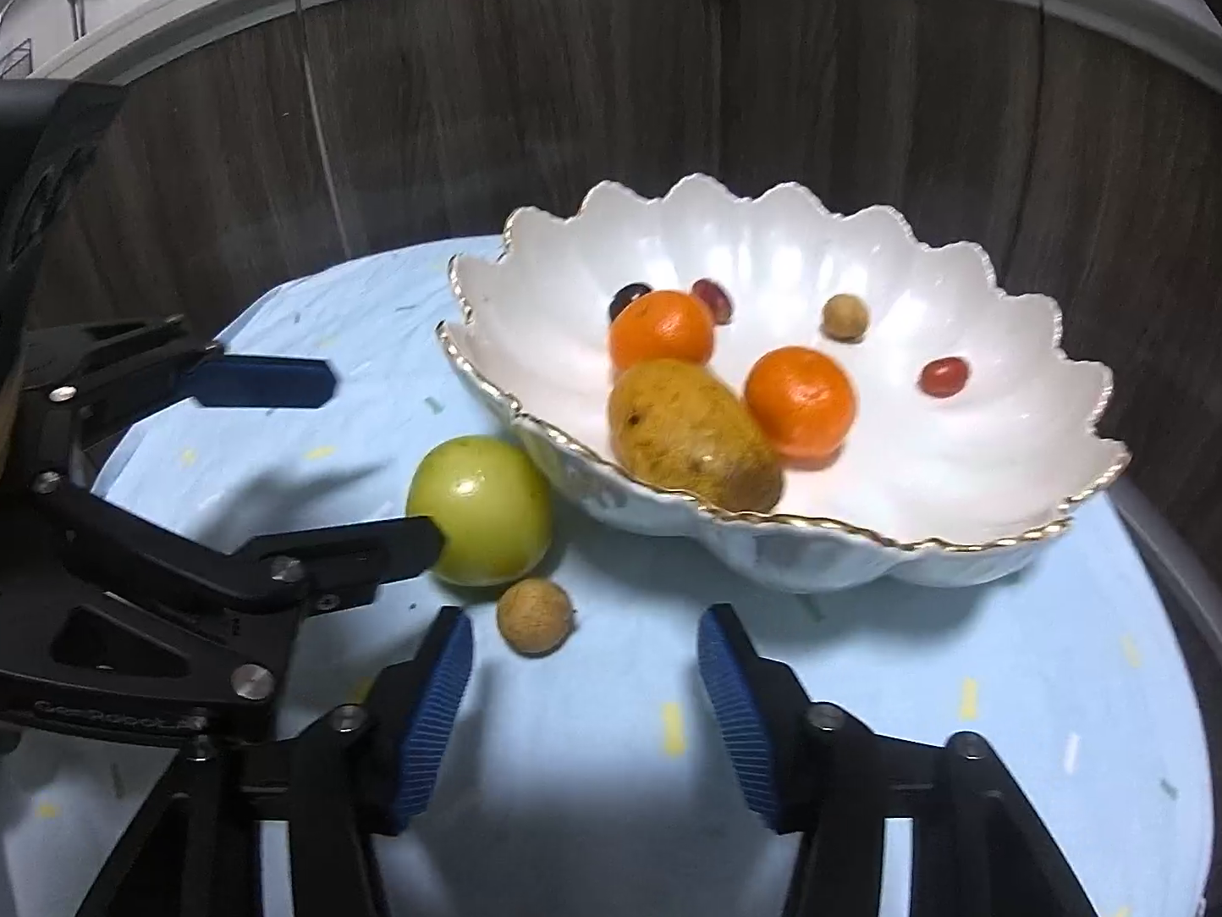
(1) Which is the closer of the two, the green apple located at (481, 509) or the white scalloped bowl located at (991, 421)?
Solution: green apple
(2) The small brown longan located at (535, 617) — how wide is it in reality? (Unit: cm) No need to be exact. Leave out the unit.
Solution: 2
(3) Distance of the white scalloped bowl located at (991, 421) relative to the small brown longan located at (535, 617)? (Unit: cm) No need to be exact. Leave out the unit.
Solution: 22
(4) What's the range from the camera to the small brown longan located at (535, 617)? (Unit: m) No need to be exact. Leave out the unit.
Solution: 0.14
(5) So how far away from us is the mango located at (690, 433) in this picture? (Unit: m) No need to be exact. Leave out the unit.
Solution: 0.16
